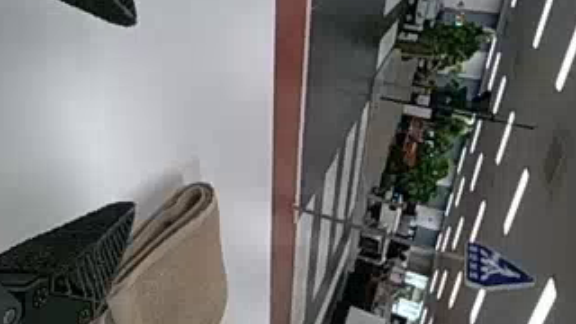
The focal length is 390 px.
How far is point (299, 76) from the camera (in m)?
3.326
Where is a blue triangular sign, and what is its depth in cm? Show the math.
Location: (494, 267)
Edges: (465, 266), (519, 266)
Span in the image = 519 - 465 = 54 px
True span: about 42.9 cm
Depth = focal length * true span / span in the image = 390 * 42.9 / 54 = 309.8 cm
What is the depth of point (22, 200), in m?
0.254
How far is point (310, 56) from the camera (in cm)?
346.5
